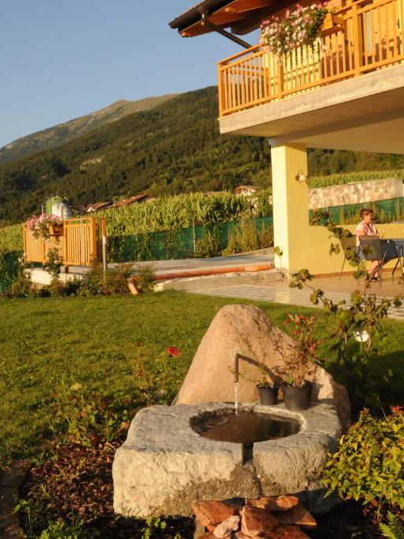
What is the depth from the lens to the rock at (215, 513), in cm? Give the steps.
Opposite edges: (193, 513), (238, 511)
True span across the view ≈ 19.7 cm
Apparent span = √((238 − 193)² + (513 − 511)²) = 45 px
Focal length ≈ 630 px
Distance from the camera = focal length × true span / apparent span = 630 × 19.7 / 45 = 275.8 cm
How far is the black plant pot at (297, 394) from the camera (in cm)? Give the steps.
Opposite edges: (283, 396), (311, 396)
True span across the view ≈ 16.4 cm
Apparent span = 311 − 283 = 28 px
Distance from the camera = focal length × true span / apparent span = 630 × 16.4 / 28 = 369.0 cm
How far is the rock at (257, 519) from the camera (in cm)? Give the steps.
Opposite edges: (240, 521), (278, 521)
True span across the view ≈ 15.1 cm
Apparent span = 278 − 240 = 38 px
Distance from the camera = focal length × true span / apparent span = 630 × 15.1 / 38 = 250.3 cm
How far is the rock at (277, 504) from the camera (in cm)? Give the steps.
Opposite edges: (246, 504), (300, 500)
True span across the view ≈ 23.8 cm
Apparent span = √((300 − 246)² + (504 − 500)²) = 54 px
Distance from the camera = focal length × true span / apparent span = 630 × 23.8 / 54 = 277.7 cm
